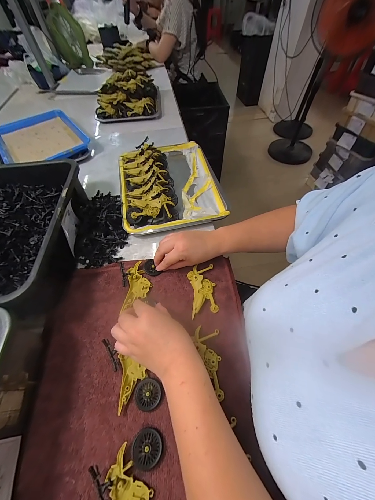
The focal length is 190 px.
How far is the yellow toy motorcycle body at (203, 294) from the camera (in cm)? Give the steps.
Endpoints: (210, 264), (215, 313)
Physical size: about 9.2 cm
Size in pixels = sqrt((215 - 210)^2 + (313 - 264)^2) = 49 px
Depth = focal length * physical size / size in pixels = 190 * 9.2 / 49 = 35.7 cm
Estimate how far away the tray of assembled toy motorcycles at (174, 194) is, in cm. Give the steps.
Endpoints: (122, 212), (229, 212)
Physical size: about 29.2 cm
Size in pixels = 229 - 122 = 107 px
Depth = focal length * physical size / size in pixels = 190 * 29.2 / 107 = 51.9 cm
